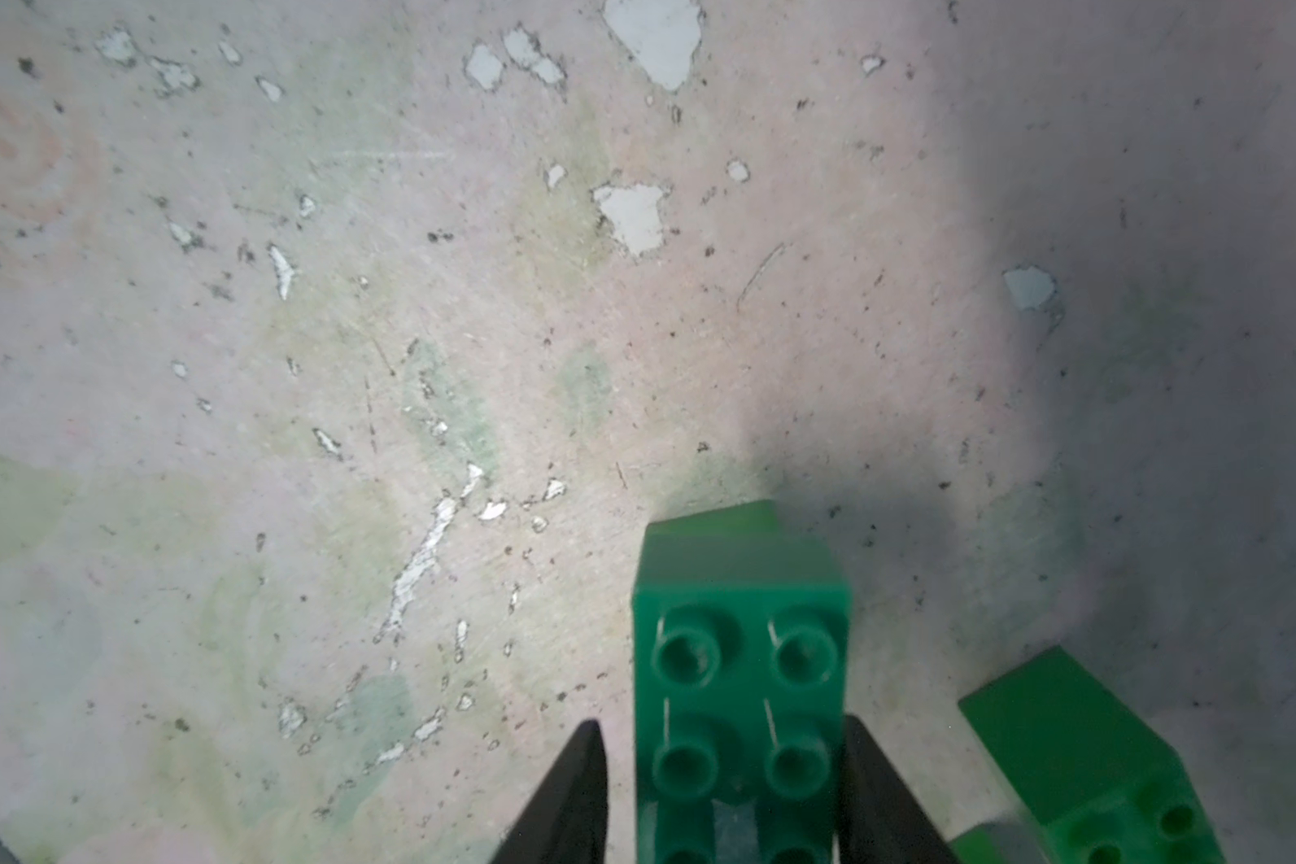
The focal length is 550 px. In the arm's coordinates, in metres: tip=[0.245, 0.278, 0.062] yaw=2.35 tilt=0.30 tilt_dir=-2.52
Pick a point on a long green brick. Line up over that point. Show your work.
Long green brick: at (739, 667)
Going straight down, the gripper lands at: (708, 740)
Offset right in the picture: about 0.005 m
Offset up in the picture: about 0.021 m
Picture right, in the arm's axes = (cos(yaw), sin(yaw)) = (cos(2.35), sin(2.35)) = (-0.703, 0.711)
Picture up, in the arm's axes = (-sin(yaw), cos(yaw)) = (-0.711, -0.703)
Move = offset right * picture right + offset up * picture up = 0.005 * (-0.703, 0.711) + 0.021 * (-0.711, -0.703) = (-0.018, -0.011) m
Goal = tip + move = (0.245, 0.278) + (-0.018, -0.011) = (0.227, 0.267) m
Length of the move = sqrt((-0.018)^2 + (-0.011)^2) = 0.021 m
Lined up before moving (within 0.02 m)? 0.021 >= 0.02, so no
